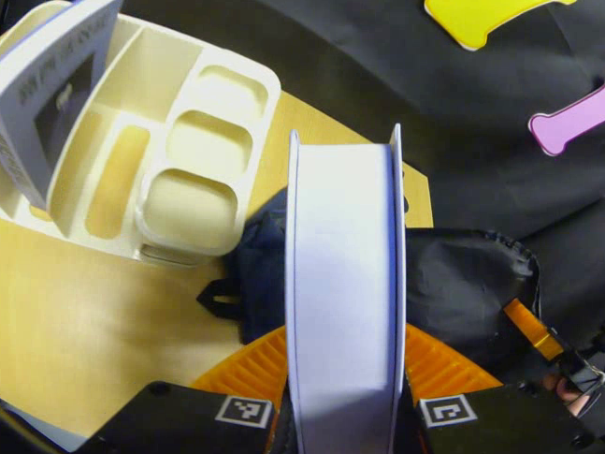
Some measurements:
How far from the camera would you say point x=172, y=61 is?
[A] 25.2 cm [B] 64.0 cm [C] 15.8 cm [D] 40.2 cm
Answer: [A] 25.2 cm
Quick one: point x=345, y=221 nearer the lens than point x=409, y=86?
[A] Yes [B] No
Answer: [A] Yes
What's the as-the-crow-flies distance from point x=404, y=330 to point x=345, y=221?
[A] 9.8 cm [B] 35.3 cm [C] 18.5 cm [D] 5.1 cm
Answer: [D] 5.1 cm
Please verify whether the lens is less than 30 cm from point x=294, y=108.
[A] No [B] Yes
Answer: [A] No
